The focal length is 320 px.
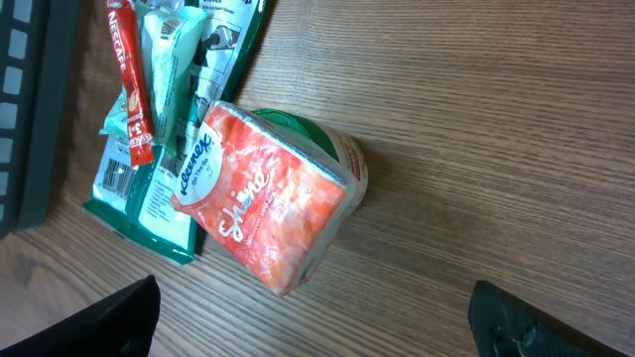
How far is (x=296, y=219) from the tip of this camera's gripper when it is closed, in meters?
0.033

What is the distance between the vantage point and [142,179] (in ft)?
0.962

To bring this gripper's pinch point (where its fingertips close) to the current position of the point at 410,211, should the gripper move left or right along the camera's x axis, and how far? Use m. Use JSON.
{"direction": "right", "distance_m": 0.063}

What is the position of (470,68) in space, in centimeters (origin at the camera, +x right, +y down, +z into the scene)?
(9.5, -6.6, 19.4)

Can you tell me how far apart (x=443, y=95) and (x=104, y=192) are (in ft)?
1.026

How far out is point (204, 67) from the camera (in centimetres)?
25.4

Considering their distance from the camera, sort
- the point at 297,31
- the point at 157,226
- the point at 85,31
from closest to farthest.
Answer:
the point at 297,31 < the point at 157,226 < the point at 85,31

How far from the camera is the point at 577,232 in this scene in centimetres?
17.3

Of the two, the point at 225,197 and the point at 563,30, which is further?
the point at 563,30

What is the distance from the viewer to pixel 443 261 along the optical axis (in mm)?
201

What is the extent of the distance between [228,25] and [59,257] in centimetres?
34.4

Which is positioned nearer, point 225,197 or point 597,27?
point 225,197

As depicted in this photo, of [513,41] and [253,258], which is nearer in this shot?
[253,258]

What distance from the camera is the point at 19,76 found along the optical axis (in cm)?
32.2

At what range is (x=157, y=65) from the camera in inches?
9.89

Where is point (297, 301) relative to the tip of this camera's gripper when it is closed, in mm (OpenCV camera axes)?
(-13, 60, 150)

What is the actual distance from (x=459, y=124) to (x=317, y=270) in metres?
0.139

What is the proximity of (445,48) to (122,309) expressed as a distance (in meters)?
0.211

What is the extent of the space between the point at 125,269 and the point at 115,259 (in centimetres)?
1.8

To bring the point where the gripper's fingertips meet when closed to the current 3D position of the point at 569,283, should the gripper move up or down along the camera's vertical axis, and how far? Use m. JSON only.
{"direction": "down", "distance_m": 0.023}

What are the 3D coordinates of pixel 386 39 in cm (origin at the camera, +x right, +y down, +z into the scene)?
(4.8, -9.3, 21.5)

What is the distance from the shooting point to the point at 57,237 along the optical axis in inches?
14.91

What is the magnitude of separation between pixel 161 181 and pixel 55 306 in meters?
0.252

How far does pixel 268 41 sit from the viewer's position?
25.3 centimetres

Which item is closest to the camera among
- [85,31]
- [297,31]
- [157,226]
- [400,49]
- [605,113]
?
[605,113]

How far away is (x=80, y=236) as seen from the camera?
0.359 meters

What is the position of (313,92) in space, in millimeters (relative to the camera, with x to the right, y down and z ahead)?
(-1, -63, 238)
